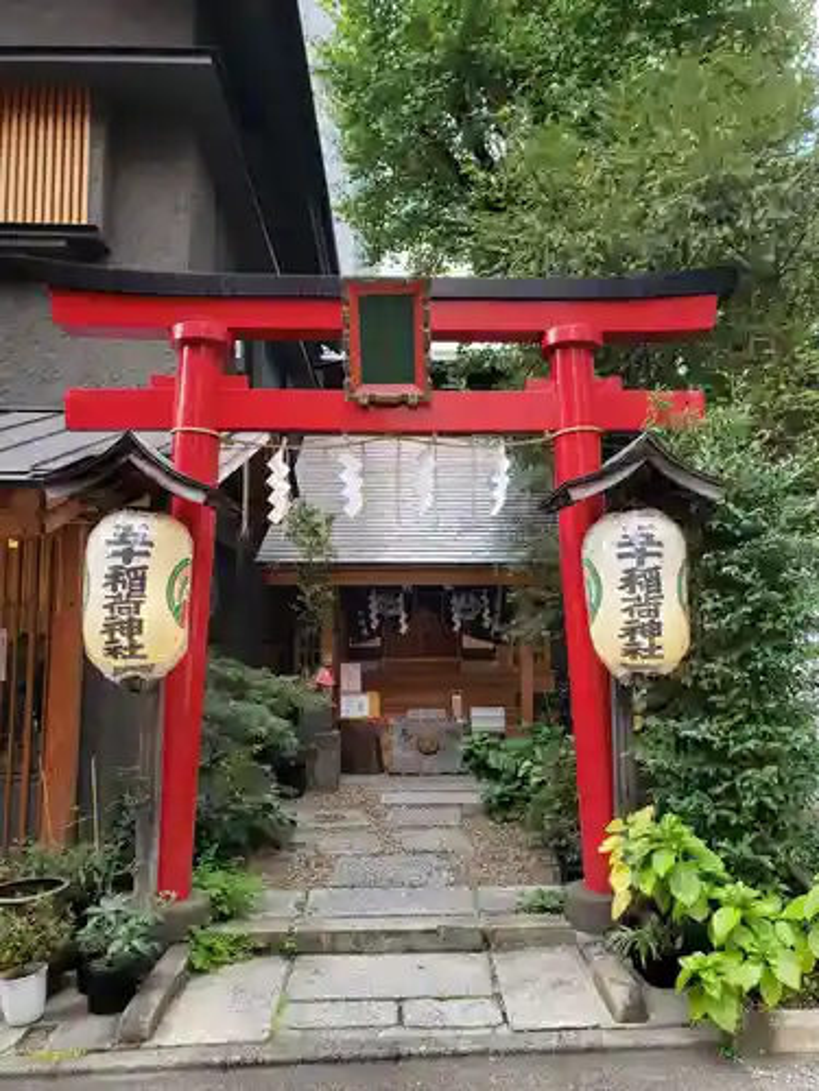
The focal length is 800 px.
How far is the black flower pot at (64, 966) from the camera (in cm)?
525.8
